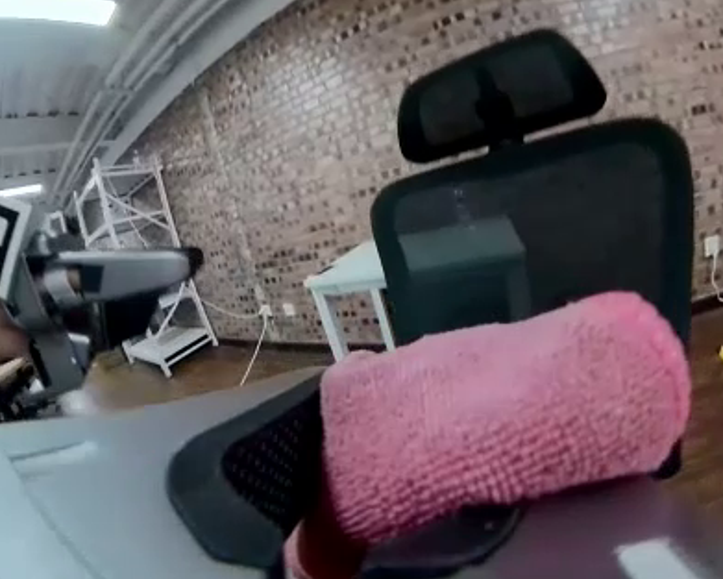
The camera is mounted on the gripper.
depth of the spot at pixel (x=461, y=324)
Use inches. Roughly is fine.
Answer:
17 in
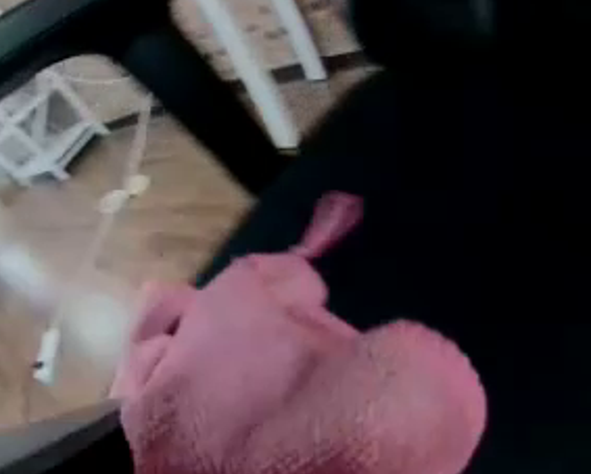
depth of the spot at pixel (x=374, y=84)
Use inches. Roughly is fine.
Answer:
12 in
